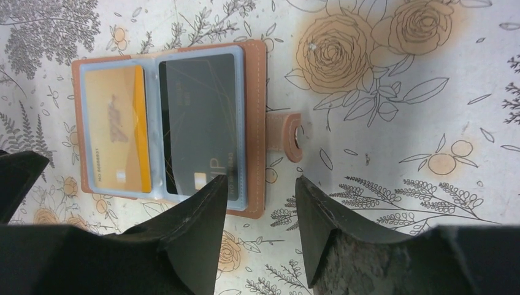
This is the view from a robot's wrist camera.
For alignment with the gold card @ 114,85, the direction of travel is left.
To line the gripper up with the black card @ 197,78, it needs to move 38 mm left.
Along the tool axis, the gold card @ 114,85 sits beyond the tool tip by 69 mm.
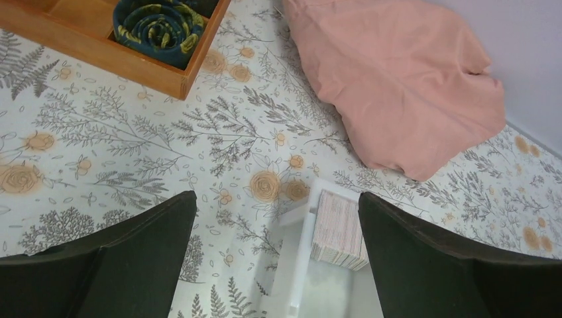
For alignment with the white tray @ 323,291, the direction of travel is right.
Along the tool axis, the white tray @ 323,291 sits beyond the tool tip by 15 mm.
